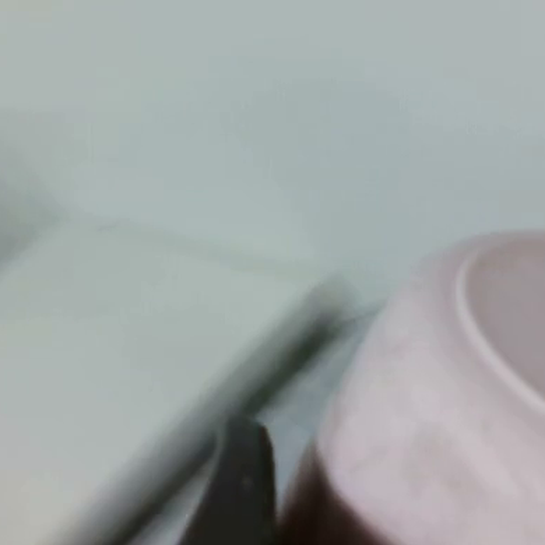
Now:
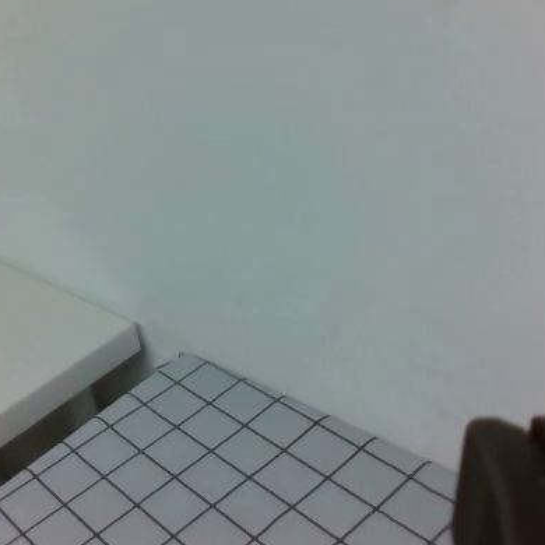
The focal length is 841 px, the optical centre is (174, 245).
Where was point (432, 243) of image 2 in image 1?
out of view
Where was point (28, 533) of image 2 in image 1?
hidden
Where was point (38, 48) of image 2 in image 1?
[137, 9]
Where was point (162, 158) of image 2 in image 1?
[297, 93]
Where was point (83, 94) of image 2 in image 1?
[195, 46]
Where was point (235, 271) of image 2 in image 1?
[414, 200]
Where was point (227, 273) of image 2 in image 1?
[405, 203]
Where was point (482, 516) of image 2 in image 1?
on the gripper
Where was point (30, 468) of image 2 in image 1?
hidden
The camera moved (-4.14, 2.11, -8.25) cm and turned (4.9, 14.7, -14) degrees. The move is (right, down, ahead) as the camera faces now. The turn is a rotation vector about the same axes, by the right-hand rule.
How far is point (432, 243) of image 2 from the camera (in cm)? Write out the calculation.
Same point in image 1: out of view, so can't triangulate
Estimated depth ≈ 54.4 cm
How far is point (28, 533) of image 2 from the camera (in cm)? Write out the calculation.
Same point in image 1: hidden, so can't triangulate
Estimated depth ≈ 63.0 cm
